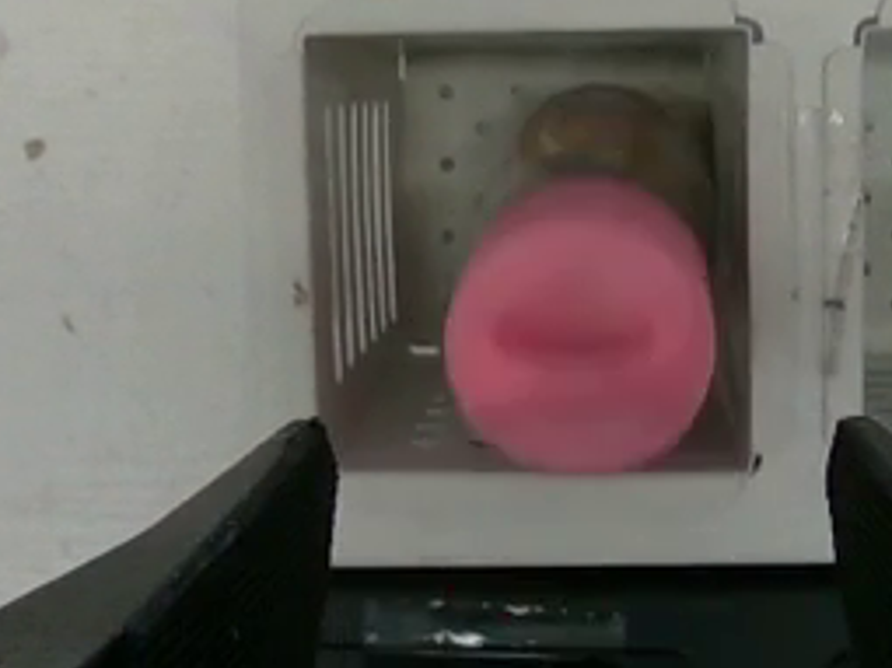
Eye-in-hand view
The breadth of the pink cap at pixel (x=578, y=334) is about 39 mm.
